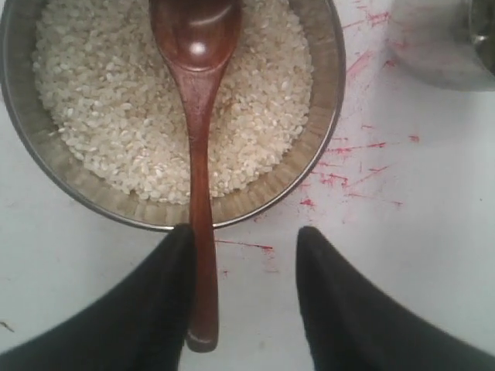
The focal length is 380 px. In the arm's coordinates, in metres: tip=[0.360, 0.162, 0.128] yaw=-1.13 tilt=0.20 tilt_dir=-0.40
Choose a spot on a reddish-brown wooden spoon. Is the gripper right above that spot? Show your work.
Reddish-brown wooden spoon: pixel (199, 154)
Spot straight below the gripper: (221, 196)
Offset right in the image: about -0.012 m
Offset up in the image: about 0.024 m
Image right, in the arm's axes = (cos(yaw), sin(yaw)) = (cos(-1.13), sin(-1.13)) = (0.427, -0.904)
Image up, in the arm's axes = (-sin(yaw), cos(yaw)) = (0.904, 0.427)
Move = offset right * image right + offset up * image up = -0.012 * (0.427, -0.904) + 0.024 * (0.904, 0.427) = (0.017, 0.021) m
Goal = tip + move = (0.360, 0.162) + (0.017, 0.021) = (0.377, 0.183) m
Distance to move = sqrt(0.017^2 + 0.021^2) = 0.027 m
Lined up (within 0.02 m)? 0.027 >= 0.02, so no
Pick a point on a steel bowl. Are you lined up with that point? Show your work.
Steel bowl: pixel (307, 147)
Spot straight below the gripper: (221, 196)
Offset right in the image: about 0.039 m
Offset up in the image: about 0.027 m
Image right, in the arm's axes = (cos(yaw), sin(yaw)) = (cos(-1.13), sin(-1.13)) = (0.427, -0.904)
Image up, in the arm's axes = (-sin(yaw), cos(yaw)) = (0.904, 0.427)
Move = offset right * image right + offset up * image up = 0.039 * (0.427, -0.904) + 0.027 * (0.904, 0.427) = (0.041, -0.024) m
Goal = tip + move = (0.360, 0.162) + (0.041, -0.024) = (0.401, 0.138) m
Distance to move = sqrt(0.041^2 + (-0.024)^2) = 0.048 m
Lined up (within 0.02 m)? 0.048 >= 0.02, so no
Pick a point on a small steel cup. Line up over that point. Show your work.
Small steel cup: pixel (441, 47)
Spot straight below the gripper: (221, 196)
Offset right in the image: about 0.103 m
Offset up in the image: about 0.075 m
Image right, in the arm's axes = (cos(yaw), sin(yaw)) = (cos(-1.13), sin(-1.13)) = (0.427, -0.904)
Image up, in the arm's axes = (-sin(yaw), cos(yaw)) = (0.904, 0.427)
Move = offset right * image right + offset up * image up = 0.103 * (0.427, -0.904) + 0.075 * (0.904, 0.427) = (0.112, -0.061) m
Goal = tip + move = (0.360, 0.162) + (0.112, -0.061) = (0.472, 0.101) m
Distance to move = sqrt(0.112^2 + (-0.061)^2) = 0.128 m
Lined up before moving (within 0.02 m)? 0.128 >= 0.02, so no
